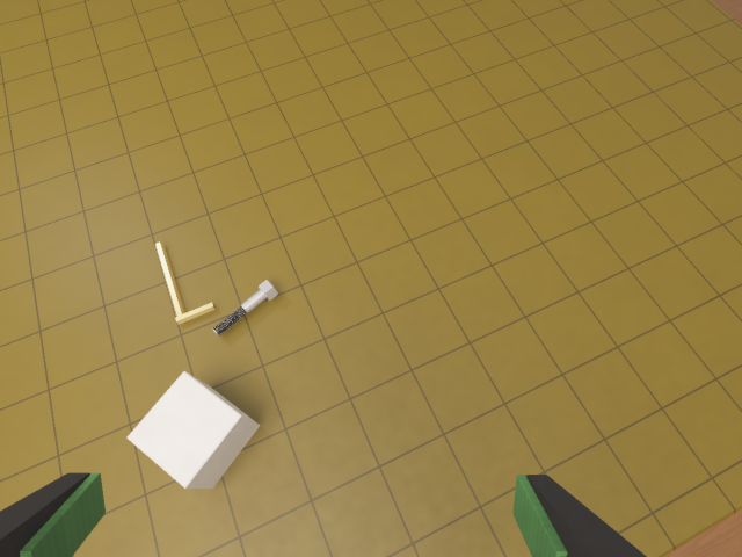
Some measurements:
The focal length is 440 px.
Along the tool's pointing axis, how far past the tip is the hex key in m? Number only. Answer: 0.217
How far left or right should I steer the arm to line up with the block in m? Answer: left by 0.077
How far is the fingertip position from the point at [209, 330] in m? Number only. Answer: 0.227
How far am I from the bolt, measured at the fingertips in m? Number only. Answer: 0.215
